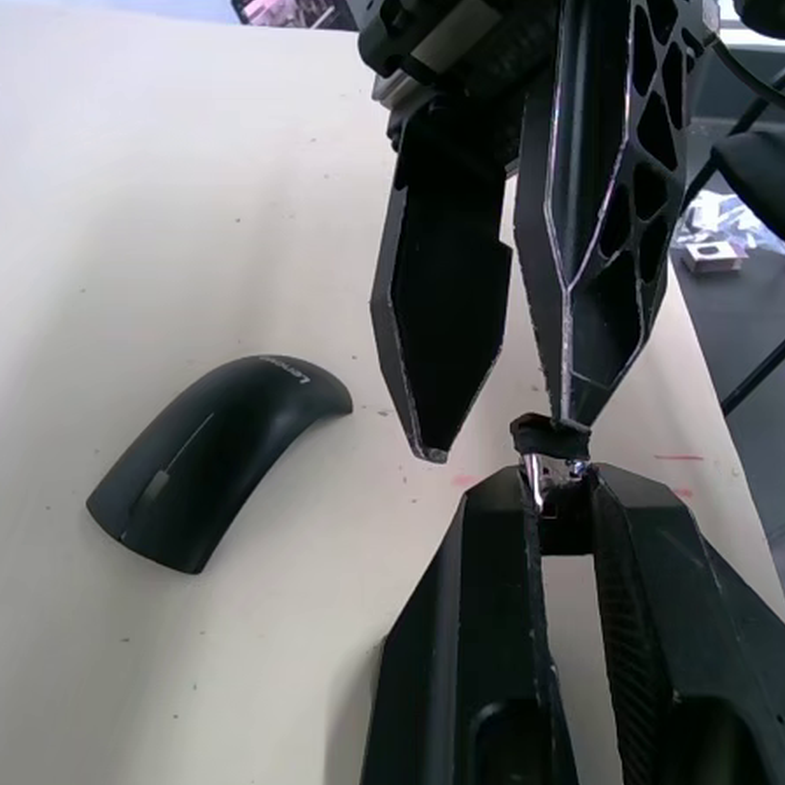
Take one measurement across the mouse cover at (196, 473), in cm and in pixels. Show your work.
True span ~ 9.9 cm
Opposite edges: (127, 547), (303, 361)
Apparent span = sqrt((303 - 127)**2 + (547 - 361)**2) = 256 px
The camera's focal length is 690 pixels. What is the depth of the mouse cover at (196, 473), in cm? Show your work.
Depth = focal length * true span / apparent span = 690 * 9.9 / 256 = 26.7 cm
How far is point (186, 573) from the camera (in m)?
0.247
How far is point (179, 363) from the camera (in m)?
0.318
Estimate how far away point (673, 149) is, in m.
0.110
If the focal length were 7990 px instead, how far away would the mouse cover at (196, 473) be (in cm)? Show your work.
Depth = focal length * true span / apparent span = 7990 * 9.9 / 256 = 309.0 cm
